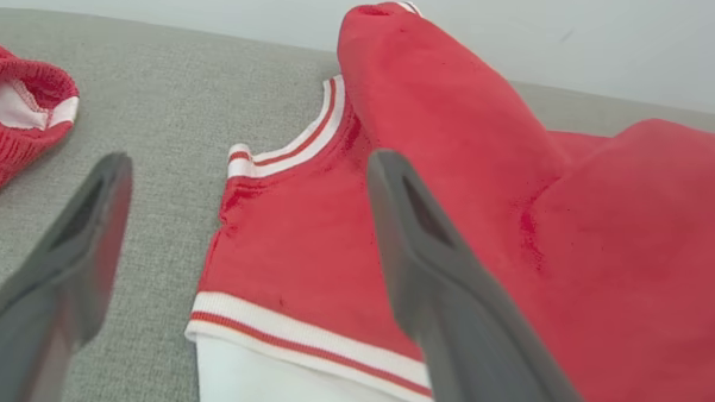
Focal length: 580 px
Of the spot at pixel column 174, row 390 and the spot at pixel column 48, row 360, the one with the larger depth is the spot at pixel column 174, row 390.
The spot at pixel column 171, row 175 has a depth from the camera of 27.6 cm.
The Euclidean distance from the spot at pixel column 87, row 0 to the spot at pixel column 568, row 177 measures 52.5 cm.
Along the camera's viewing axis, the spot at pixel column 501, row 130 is 32.0 cm out.
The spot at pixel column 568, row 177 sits 30.6 cm from the camera.
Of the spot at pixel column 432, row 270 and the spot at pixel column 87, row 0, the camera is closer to the spot at pixel column 432, row 270.
